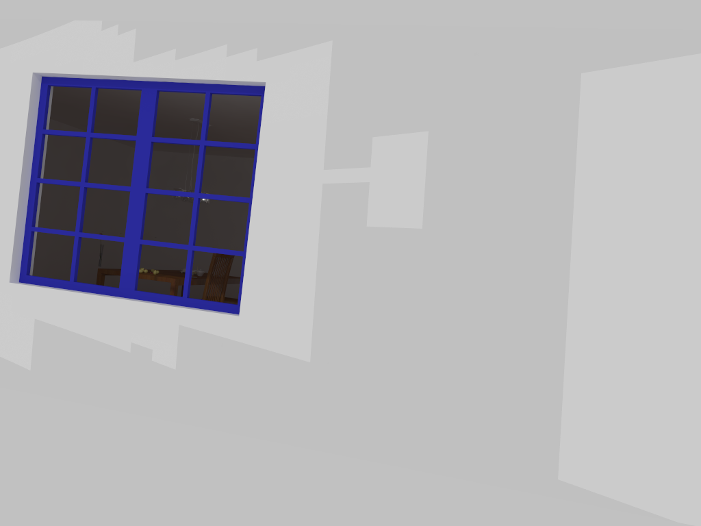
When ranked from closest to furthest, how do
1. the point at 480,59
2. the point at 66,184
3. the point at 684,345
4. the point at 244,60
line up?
1. the point at 684,345
2. the point at 480,59
3. the point at 244,60
4. the point at 66,184

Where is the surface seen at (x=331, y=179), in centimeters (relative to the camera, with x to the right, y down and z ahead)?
(-11, -49, 357)

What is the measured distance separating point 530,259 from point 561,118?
0.77 m

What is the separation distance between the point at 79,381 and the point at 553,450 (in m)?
2.95

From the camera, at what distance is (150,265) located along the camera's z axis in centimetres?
971

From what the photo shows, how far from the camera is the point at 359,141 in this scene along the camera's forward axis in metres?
3.53

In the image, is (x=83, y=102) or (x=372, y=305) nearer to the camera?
(x=372, y=305)

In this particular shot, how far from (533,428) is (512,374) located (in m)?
0.30

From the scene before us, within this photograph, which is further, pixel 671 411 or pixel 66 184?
pixel 66 184

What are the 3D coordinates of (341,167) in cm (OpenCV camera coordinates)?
(-5, -56, 356)

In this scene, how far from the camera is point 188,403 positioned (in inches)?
148

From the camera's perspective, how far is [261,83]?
373 centimetres

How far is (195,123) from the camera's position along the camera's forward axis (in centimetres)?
709

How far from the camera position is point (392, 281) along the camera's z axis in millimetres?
3465

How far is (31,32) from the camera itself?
4.11 meters

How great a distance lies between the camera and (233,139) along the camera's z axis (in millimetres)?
7854

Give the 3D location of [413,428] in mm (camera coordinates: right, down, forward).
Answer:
(353, 931, 3419)

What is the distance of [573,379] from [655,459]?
556 mm

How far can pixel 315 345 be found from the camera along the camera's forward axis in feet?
11.7

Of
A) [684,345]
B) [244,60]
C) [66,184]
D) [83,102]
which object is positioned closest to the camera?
[684,345]

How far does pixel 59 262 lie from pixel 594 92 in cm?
744

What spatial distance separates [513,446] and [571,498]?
15.2 inches
